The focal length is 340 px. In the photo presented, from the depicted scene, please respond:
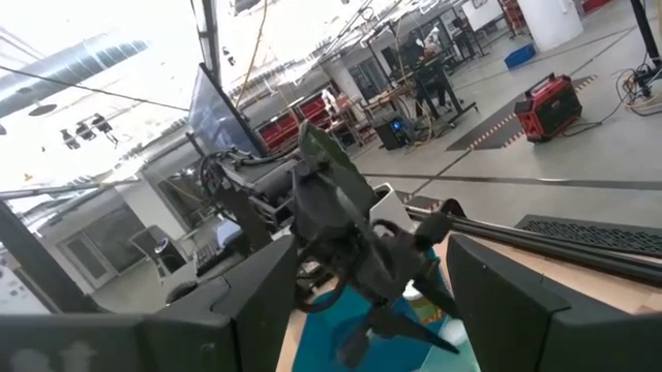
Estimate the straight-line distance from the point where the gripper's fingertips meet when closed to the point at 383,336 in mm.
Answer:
251

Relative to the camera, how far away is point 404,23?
4.79m

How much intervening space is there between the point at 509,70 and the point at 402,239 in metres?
5.88

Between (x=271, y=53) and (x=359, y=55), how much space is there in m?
1.26

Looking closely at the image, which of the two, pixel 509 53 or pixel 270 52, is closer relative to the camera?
pixel 270 52

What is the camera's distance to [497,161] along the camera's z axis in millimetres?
2954

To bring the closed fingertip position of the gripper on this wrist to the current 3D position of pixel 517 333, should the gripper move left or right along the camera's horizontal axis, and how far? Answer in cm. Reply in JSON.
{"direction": "right", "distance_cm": 2.5}

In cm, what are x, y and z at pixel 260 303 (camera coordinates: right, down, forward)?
(-1.7, 2.5, 7.4)

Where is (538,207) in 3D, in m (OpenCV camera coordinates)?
(1.273, 0.121, 2.084)

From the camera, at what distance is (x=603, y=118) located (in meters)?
2.60

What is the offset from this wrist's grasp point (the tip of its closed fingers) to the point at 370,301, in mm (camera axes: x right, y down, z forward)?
(25, 95, 225)

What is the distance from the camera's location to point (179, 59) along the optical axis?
11.987 ft

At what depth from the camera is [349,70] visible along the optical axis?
15.983 ft

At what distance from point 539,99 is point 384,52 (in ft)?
8.44

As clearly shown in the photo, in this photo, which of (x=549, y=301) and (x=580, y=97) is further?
(x=580, y=97)

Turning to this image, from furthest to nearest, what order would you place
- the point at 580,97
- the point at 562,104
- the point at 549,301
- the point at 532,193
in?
the point at 580,97
the point at 562,104
the point at 532,193
the point at 549,301

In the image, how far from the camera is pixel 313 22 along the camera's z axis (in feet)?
15.05

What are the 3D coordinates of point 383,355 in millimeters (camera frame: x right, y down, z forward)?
(65, 228, 452)

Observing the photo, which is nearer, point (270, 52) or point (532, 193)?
point (532, 193)

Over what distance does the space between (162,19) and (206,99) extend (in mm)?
2660

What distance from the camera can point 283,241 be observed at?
3.96 inches

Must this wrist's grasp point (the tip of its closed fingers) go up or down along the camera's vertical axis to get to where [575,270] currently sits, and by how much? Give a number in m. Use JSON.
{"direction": "down", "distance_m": 0.095}

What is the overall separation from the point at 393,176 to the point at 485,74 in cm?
280.7

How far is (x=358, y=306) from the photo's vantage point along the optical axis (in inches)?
24.77

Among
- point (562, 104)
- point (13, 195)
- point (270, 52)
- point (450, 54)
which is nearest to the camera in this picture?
point (562, 104)

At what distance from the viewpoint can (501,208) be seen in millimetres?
2297

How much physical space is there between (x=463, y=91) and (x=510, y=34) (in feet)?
4.45
